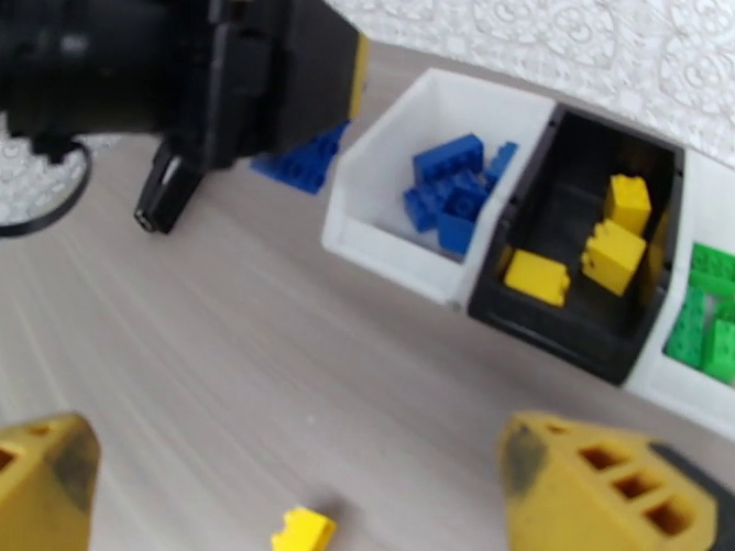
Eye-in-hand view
If the yellow lego at (534, 275) were moved across to the opposite side of the gripper, which way would it go in the image, left or right?
Left
If the yellow lego at (534, 275) and the blocky yellow brick at (308, 531) traded places in a tray, with the blocky yellow brick at (308, 531) moving to where the yellow lego at (534, 275) is, which way in the image would the blocky yellow brick at (308, 531) move, left or right?
Right
